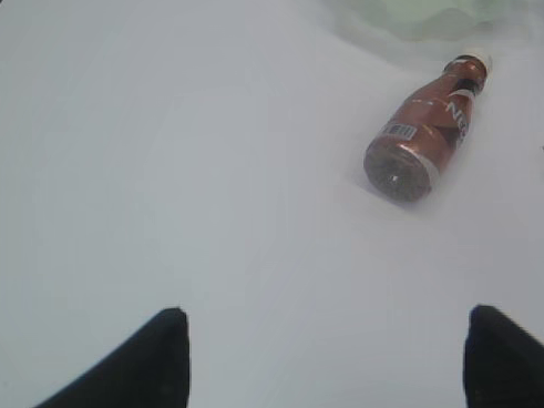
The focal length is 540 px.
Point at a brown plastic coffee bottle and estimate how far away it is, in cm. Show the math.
Location: (416, 145)
Edges: (406, 101), (460, 143)
Apparent size = √((460 − 406)² + (143 − 101)²) = 68 px
Actual size ≈ 5.2 cm
Depth = focal length × actual size ÷ apparent size = 540 × 5.2 ÷ 68 = 41.3 cm
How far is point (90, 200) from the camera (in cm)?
41.3
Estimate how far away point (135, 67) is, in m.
0.506
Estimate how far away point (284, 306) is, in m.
0.367
